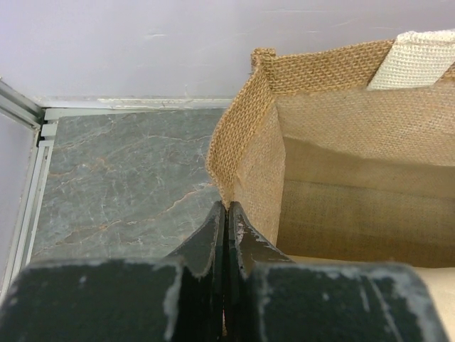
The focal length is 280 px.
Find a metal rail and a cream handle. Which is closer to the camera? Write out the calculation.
Metal rail: pixel (15, 104), depth ≈ 42.5 cm
Cream handle: pixel (419, 60), depth ≈ 14.7 cm
Comparison: 14.7 < 42.5
Answer: cream handle
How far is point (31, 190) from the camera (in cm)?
42.1
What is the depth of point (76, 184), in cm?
40.5
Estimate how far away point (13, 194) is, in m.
0.436
